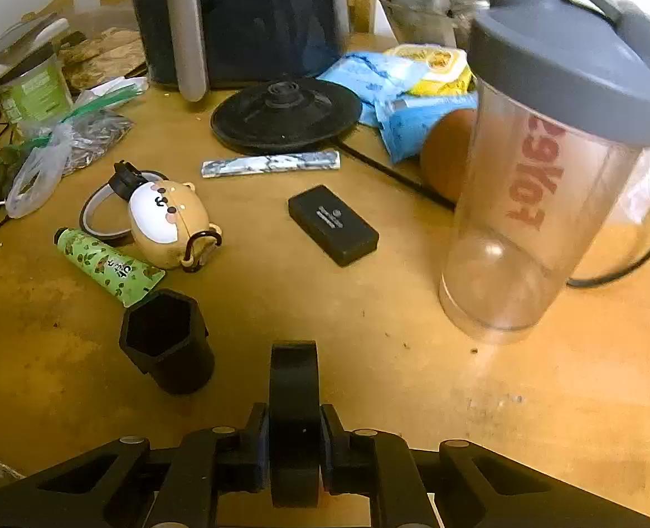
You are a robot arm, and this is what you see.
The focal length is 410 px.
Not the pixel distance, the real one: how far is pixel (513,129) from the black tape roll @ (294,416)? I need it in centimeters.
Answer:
13 cm
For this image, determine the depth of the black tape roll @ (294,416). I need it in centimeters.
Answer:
12 cm
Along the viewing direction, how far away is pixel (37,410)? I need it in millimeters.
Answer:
209 mm
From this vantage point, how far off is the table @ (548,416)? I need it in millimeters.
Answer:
205 mm
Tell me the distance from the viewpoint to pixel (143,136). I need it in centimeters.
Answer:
42 cm
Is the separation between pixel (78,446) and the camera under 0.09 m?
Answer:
No
